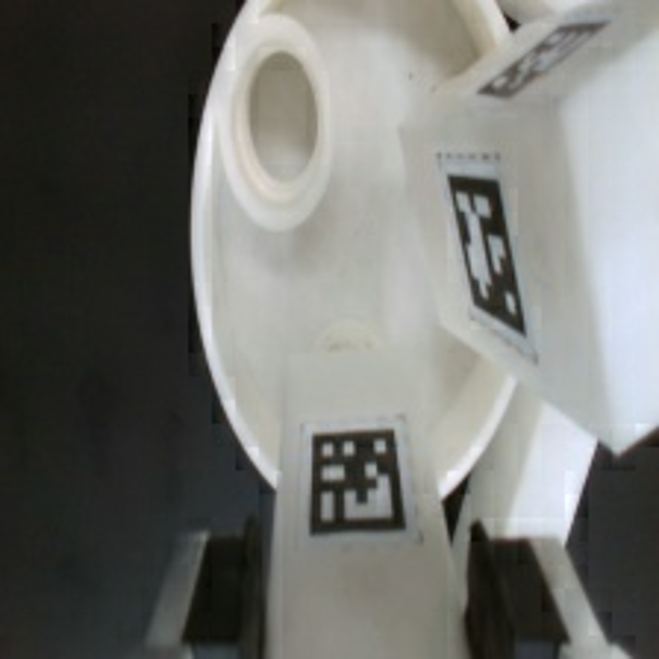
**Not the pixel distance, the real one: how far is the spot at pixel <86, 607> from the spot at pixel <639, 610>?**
roughly 227 mm

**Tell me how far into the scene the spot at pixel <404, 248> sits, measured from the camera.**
roughly 161 mm

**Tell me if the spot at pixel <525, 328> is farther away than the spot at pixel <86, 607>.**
no

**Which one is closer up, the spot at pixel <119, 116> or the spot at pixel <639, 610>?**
the spot at pixel <119, 116>

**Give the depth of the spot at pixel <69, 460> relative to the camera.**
roughly 174 mm

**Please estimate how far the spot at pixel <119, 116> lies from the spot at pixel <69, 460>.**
roughly 76 mm

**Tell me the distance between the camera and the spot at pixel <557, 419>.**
roughly 147 mm

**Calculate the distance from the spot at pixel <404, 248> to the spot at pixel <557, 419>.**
roughly 58 mm

